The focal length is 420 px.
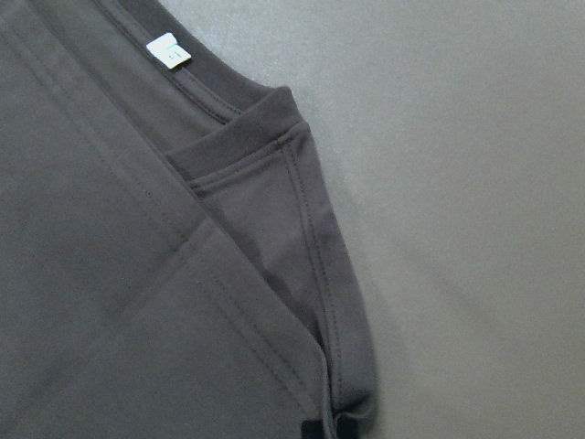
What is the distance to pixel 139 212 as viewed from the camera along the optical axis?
183mm

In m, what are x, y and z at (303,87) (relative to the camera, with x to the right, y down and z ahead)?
(0.004, -0.060, 0.193)

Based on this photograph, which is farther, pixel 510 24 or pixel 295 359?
pixel 510 24

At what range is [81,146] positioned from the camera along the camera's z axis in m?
0.19

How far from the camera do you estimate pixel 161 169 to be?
0.610 ft

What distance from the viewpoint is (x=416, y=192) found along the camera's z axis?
0.18 m

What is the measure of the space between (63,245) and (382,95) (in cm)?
15.5

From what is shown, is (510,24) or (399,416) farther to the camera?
(510,24)

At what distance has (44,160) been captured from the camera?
193 millimetres

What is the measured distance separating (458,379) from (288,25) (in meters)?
0.17

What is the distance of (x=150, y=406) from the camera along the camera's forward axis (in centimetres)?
16.7

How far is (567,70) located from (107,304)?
0.22 meters

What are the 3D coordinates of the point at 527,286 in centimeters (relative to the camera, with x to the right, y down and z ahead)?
(9.2, 2.7, 16.6)

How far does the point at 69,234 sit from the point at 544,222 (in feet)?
0.66

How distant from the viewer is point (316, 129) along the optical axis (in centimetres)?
18.8

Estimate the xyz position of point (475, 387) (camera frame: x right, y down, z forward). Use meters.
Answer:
(0.069, 0.064, 0.160)

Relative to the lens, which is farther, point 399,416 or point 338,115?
point 338,115

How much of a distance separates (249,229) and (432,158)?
0.08 m

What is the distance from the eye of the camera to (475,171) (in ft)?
0.58

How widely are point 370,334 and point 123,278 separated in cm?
10.5

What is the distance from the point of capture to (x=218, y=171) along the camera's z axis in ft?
0.60
